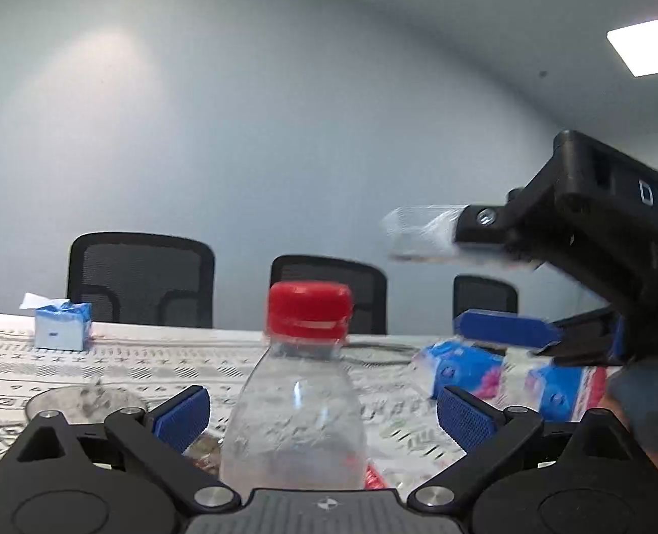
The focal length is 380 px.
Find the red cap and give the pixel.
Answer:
(310, 309)

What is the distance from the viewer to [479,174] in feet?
8.448

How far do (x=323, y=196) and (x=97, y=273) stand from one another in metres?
1.332

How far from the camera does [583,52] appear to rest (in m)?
2.240

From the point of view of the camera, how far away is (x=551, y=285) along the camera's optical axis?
2735 mm

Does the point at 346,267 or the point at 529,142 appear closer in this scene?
the point at 346,267

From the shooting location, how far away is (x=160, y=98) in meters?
1.693

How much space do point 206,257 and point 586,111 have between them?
12.661ft

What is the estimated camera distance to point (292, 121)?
2.002m

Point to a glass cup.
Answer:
[85, 405]

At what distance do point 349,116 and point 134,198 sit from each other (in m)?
1.309

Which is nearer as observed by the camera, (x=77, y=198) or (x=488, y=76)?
(x=77, y=198)

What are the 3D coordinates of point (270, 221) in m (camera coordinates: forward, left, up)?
(1.938, 0.306, 0.241)

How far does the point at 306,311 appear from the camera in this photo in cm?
13.6

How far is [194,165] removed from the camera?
1.777 m

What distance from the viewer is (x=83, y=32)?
1.455m

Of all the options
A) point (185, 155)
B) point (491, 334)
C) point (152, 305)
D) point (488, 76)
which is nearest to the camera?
point (491, 334)

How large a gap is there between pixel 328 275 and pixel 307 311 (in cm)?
126.0

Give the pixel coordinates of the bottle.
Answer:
(295, 413)

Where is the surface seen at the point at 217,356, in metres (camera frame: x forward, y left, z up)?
(0.729, 0.230, -0.180)
